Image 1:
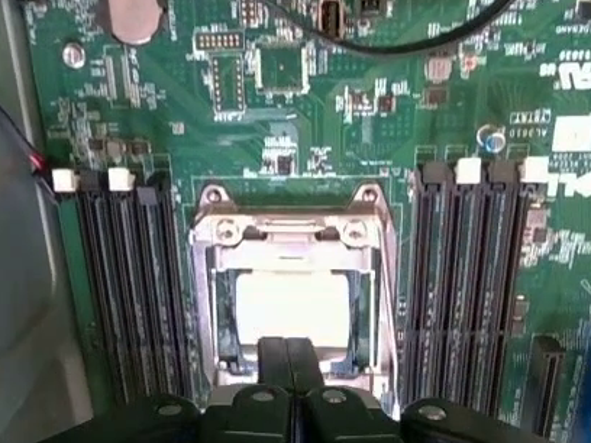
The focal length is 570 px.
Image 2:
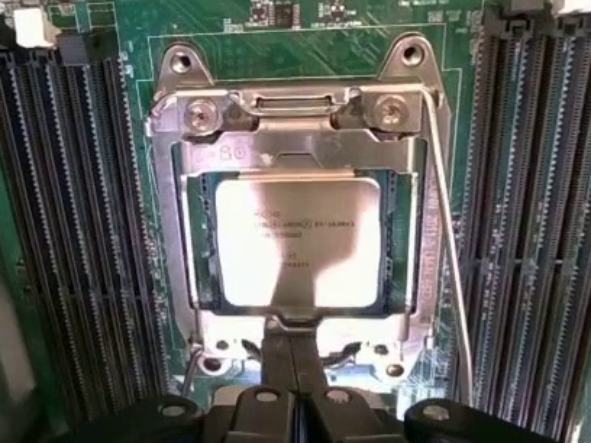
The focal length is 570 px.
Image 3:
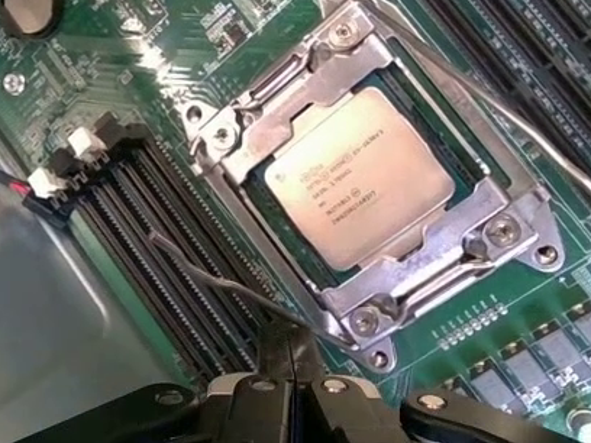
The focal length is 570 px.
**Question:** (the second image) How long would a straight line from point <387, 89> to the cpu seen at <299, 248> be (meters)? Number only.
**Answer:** 0.047

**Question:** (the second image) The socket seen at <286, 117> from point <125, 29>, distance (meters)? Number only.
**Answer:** 0.046

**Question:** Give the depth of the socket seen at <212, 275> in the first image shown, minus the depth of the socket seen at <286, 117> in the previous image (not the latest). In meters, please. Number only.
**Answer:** 0.078

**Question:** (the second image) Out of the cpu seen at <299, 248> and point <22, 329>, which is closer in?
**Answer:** cpu seen at <299, 248>

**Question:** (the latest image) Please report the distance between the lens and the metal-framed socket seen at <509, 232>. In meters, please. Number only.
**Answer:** 0.158

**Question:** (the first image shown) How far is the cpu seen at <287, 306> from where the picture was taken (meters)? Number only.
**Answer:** 0.218

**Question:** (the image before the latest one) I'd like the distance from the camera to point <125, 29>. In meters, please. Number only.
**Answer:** 0.136

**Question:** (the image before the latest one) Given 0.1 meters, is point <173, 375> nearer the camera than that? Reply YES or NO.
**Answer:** NO

